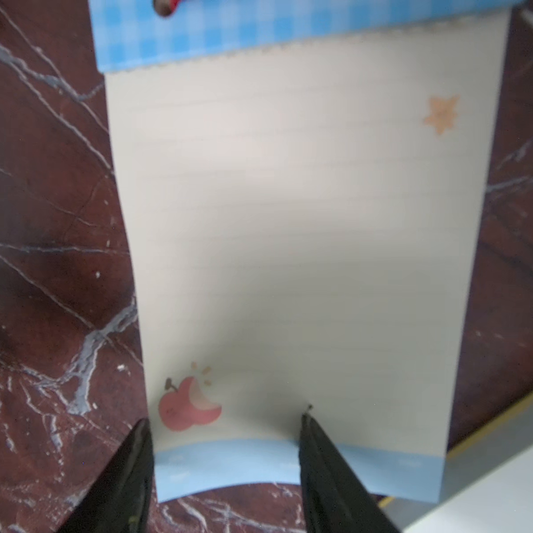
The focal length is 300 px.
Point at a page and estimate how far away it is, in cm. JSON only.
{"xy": [300, 160], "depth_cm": 7.6}
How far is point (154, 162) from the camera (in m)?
0.083
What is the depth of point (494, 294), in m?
0.090
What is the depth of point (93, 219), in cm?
10.5
